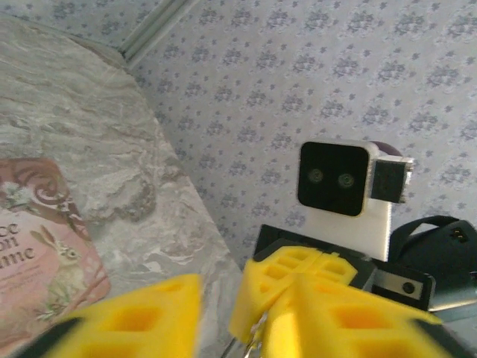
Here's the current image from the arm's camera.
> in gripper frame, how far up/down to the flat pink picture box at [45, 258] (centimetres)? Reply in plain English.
Move 12.5 centimetres down.
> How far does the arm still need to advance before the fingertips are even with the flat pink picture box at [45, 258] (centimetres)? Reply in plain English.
About 15.7 centimetres, forward only.
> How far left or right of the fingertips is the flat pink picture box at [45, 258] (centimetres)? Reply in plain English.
That's 20.0 centimetres to the left.
